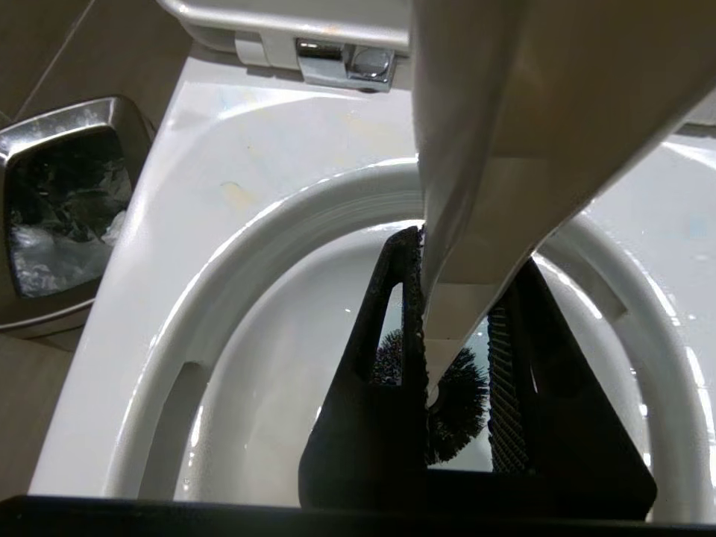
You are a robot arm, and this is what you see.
Operator: Depth of the point at x=250, y=82 from the viewer?
(A) 132.2 inches (B) 12.7 inches (C) 60.5 inches (D) 27.7 inches
Robot: B
Operator: Looking at this photo, what's the depth of the point at x=686, y=468?
(A) 6.2 inches (B) 4.4 inches (C) 12.4 inches (D) 8.8 inches
Robot: D
Operator: Tell me the distance from the camera to the point at x=341, y=118.
(A) 7.8 inches (B) 11.9 inches
Robot: B
Operator: How far is the point at x=654, y=341 from where the picture was taken?
(A) 9.8 inches (B) 3.3 inches (C) 5.7 inches (D) 17.0 inches
Robot: A
Operator: Give me the range from the camera to the point at x=397, y=128.
(A) 5.8 inches (B) 11.5 inches
Robot: B
Operator: What's the distance to the point at x=106, y=135 from the camera position?
(A) 9.2 inches (B) 20.1 inches (C) 4.2 inches (D) 1.9 inches
Robot: B
Operator: What's the depth to the point at x=45, y=274?
(A) 10.2 inches (B) 33.9 inches (C) 18.6 inches
Robot: C
